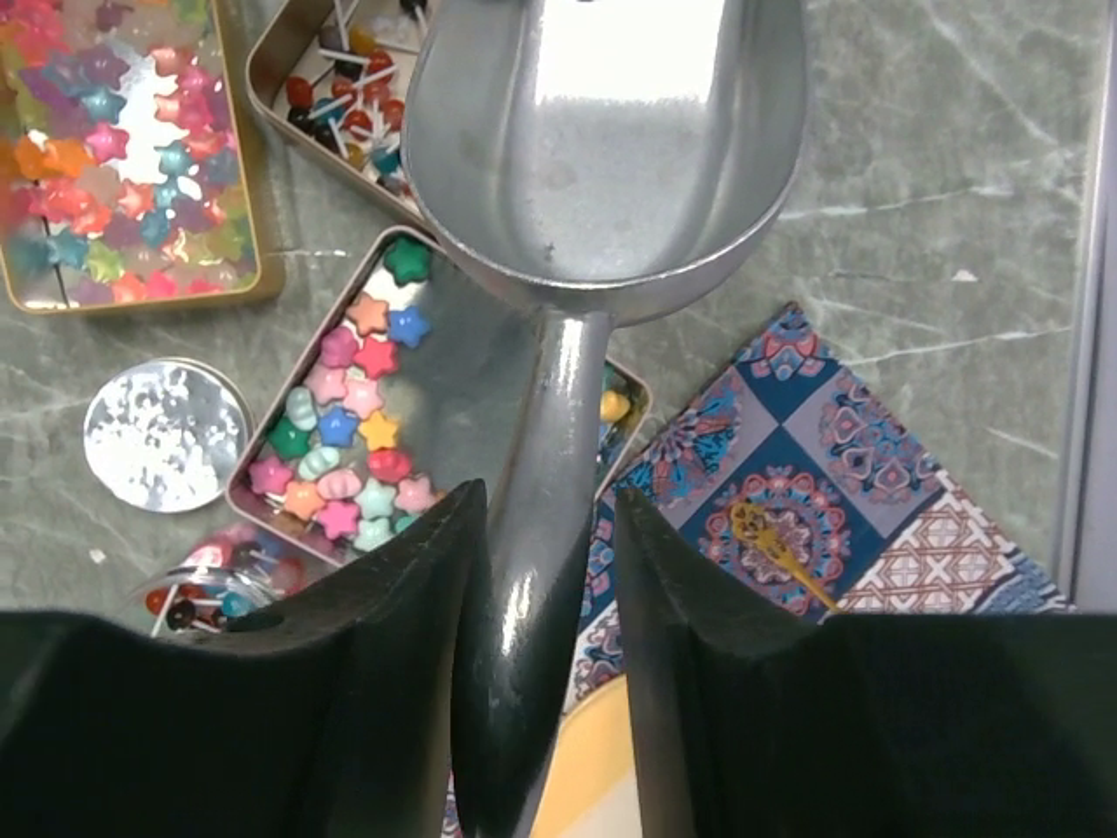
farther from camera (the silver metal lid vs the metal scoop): the silver metal lid
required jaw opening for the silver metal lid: 80 millimetres
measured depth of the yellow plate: 446 millimetres
